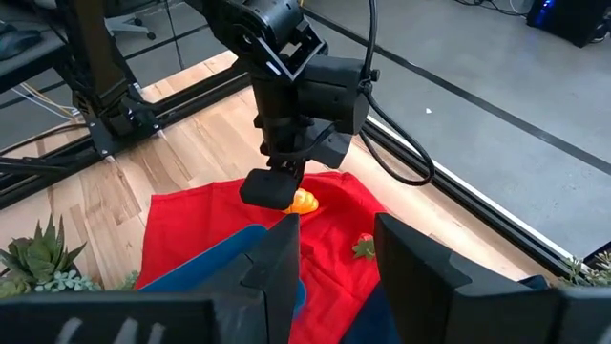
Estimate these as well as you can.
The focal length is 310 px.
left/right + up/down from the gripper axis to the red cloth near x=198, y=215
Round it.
20 centimeters to the left, then 19 centimeters down.

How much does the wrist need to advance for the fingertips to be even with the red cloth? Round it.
36 centimeters.

